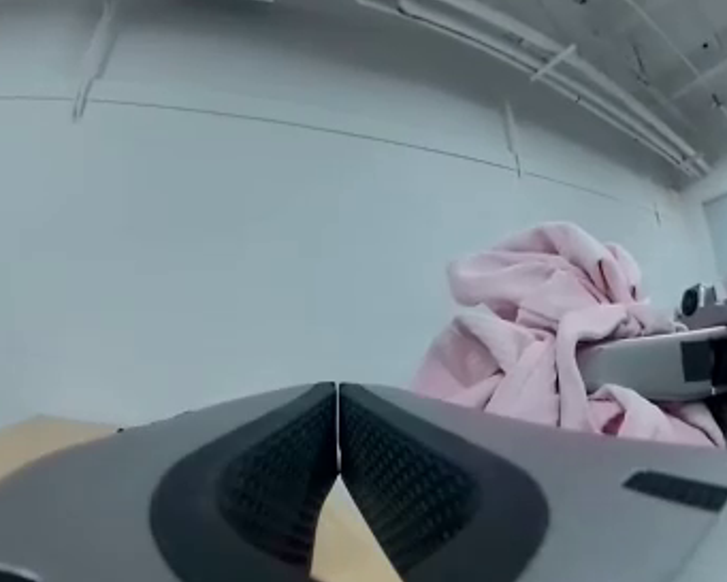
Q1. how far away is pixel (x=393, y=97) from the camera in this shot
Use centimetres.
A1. 175.3 cm

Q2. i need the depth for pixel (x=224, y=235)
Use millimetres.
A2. 1289 mm

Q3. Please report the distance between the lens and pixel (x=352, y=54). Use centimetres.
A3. 168.3 cm

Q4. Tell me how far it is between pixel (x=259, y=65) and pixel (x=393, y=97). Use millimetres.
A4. 843 mm

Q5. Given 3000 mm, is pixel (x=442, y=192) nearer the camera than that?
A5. Yes

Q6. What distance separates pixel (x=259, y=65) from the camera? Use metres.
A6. 1.428 m

